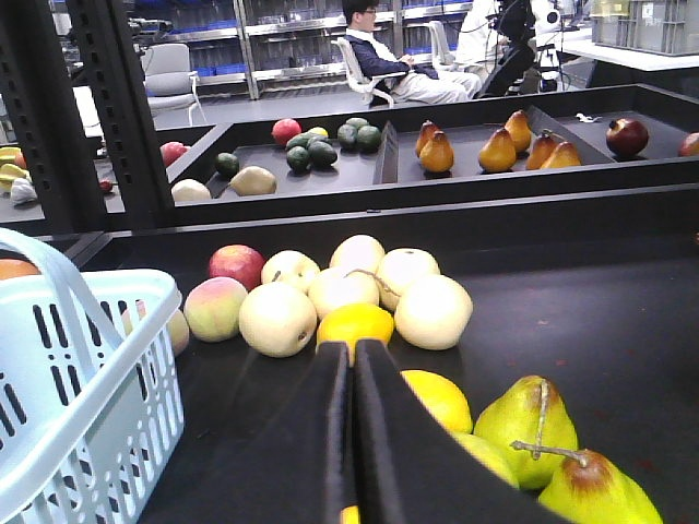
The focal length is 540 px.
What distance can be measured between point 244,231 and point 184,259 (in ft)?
0.35

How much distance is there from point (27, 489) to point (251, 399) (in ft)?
0.94

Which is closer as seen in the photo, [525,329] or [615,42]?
[525,329]

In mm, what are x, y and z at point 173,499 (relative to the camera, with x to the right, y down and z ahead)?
(-142, 206, 442)

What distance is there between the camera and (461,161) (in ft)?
4.03

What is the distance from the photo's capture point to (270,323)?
0.57 meters

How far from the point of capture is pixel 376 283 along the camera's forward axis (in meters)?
0.64

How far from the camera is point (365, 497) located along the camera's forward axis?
92mm

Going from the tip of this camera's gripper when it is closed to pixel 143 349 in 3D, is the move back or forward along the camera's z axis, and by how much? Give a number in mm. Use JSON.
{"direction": "forward", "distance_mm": 271}

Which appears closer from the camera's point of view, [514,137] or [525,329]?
[525,329]

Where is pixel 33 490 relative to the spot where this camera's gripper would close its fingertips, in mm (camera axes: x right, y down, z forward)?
(-159, 94, 154)

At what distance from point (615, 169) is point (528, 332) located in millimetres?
408

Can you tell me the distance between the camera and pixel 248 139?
156.1 cm

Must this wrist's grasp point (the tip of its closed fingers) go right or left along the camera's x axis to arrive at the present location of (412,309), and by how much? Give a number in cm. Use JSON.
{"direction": "right", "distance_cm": 6.7}

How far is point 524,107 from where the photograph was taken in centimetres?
150.3

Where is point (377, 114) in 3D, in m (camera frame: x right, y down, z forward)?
(0.083, -0.374, 1.532)

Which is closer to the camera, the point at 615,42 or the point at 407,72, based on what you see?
the point at 615,42

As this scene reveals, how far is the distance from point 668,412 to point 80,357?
18.78 inches

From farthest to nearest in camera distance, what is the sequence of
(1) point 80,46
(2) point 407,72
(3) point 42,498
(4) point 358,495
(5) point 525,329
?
1. (2) point 407,72
2. (1) point 80,46
3. (5) point 525,329
4. (3) point 42,498
5. (4) point 358,495

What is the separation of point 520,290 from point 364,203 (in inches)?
12.34

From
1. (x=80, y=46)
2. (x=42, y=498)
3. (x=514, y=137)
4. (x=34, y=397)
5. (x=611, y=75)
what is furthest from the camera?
(x=611, y=75)

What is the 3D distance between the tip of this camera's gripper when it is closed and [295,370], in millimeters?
480

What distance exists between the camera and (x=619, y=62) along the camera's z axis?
2.03m

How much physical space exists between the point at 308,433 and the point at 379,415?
1.2 centimetres

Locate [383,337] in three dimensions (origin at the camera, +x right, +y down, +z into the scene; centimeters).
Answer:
(3.7, 9.7, 56.5)

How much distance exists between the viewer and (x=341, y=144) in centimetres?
144.1

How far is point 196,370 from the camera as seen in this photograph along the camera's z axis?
1.977ft
